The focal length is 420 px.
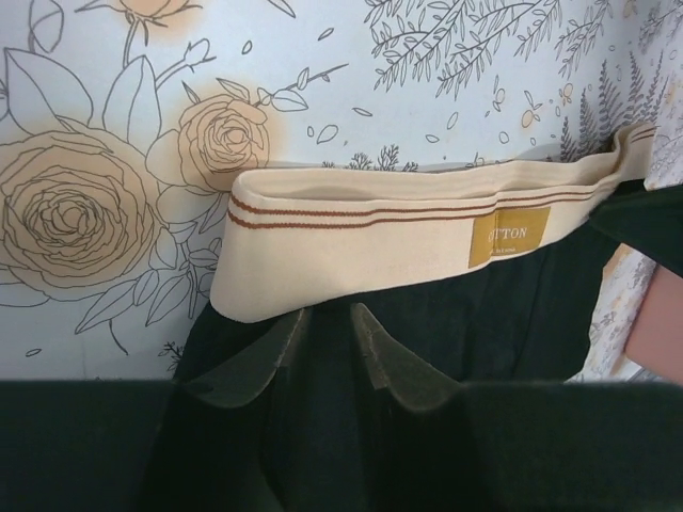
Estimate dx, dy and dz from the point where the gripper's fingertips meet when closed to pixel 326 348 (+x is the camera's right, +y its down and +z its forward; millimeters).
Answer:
(-1, 15, 8)

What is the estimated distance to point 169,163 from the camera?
0.106 m

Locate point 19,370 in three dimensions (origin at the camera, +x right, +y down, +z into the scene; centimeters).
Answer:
(-7.8, 2.7, 10.2)

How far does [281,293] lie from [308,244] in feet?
0.057

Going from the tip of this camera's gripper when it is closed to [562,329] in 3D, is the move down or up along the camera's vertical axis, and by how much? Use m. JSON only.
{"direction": "down", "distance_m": 0.031}

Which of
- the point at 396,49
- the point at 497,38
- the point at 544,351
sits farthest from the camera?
the point at 544,351

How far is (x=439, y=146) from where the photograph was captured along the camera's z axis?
6.44 inches

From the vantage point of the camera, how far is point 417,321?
18.7 centimetres

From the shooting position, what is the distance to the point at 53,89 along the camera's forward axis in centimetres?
8.7

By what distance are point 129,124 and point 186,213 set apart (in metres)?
0.026

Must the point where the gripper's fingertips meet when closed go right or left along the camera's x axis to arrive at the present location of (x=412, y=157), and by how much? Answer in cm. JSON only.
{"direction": "right", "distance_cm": 3.1}

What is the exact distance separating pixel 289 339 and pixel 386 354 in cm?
2.5

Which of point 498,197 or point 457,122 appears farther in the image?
point 498,197

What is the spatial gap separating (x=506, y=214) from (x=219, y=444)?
181 millimetres

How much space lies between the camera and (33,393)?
33 millimetres

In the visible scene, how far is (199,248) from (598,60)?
219mm

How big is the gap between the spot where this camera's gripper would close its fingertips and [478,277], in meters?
0.093

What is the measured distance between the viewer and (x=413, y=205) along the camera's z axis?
0.518 feet

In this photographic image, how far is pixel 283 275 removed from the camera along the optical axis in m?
0.128

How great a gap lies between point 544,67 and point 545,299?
13.8 centimetres

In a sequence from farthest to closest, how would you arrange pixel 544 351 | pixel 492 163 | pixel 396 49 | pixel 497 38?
pixel 544 351
pixel 492 163
pixel 497 38
pixel 396 49

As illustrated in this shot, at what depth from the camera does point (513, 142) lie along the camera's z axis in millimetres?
192

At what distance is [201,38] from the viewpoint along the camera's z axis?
0.327ft

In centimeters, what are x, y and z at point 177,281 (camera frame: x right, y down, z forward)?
(-4.4, 0.6, 11.9)

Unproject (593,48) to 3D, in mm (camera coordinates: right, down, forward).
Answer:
(128, -104, 204)

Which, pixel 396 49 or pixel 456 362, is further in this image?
pixel 456 362

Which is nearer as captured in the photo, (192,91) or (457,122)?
(192,91)
